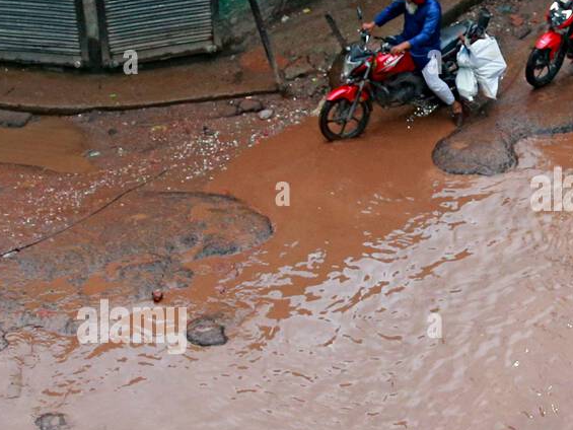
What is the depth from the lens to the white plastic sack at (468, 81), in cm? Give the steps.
Edge pixels: (464, 64), (469, 102)
Real size parallel to the image plane ≈ 36.1 cm
Size in the image = sqrt((469 - 464)^2 + (102 - 64)^2) = 38 px
Focal length ≈ 1220 px
Depth = focal length * real size / size in the image = 1220 * 36.1 / 38 = 1159.0 cm
